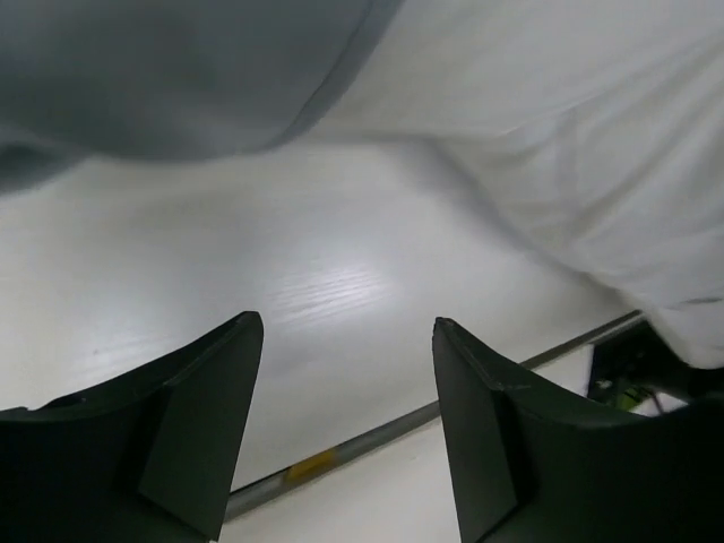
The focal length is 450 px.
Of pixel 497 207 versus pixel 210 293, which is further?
pixel 497 207

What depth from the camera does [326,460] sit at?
0.30 metres

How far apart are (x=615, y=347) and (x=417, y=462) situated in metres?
0.26

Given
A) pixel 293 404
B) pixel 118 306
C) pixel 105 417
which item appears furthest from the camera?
pixel 293 404

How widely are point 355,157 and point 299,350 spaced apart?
0.390 ft

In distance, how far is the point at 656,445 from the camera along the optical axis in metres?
0.04

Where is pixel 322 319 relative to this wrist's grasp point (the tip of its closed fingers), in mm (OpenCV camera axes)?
(-18, 10, 123)

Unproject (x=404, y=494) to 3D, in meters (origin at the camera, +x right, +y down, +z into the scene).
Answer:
(0.033, 0.169, 0.341)

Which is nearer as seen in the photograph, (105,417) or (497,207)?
(105,417)

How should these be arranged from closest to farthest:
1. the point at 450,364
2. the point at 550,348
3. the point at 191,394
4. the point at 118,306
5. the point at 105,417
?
1. the point at 105,417
2. the point at 191,394
3. the point at 450,364
4. the point at 118,306
5. the point at 550,348

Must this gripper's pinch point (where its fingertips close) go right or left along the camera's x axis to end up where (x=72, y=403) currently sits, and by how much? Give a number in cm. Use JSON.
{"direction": "left", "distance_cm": 4.3}

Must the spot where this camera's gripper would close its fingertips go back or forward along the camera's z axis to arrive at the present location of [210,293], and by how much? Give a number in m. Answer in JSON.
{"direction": "forward", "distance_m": 0.083}

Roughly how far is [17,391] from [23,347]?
0.02 m

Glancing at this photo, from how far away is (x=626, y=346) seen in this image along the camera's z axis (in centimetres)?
46.9

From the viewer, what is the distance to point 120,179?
0.654 ft

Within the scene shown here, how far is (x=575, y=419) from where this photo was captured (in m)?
0.07

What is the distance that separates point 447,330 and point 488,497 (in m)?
0.05

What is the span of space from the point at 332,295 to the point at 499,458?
202 millimetres

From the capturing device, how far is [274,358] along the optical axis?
261mm

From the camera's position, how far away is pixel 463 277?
33.0cm

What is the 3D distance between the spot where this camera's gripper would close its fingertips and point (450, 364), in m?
0.04

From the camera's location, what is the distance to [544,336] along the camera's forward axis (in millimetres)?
404

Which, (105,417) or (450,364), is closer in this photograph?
(105,417)

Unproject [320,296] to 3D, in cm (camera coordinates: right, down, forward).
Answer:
(-2.5, 1.3, 26.8)

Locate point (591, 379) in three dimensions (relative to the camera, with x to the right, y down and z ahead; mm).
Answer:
(232, 105, 447)

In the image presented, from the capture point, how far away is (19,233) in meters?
0.18

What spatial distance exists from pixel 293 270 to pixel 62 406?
0.609ft
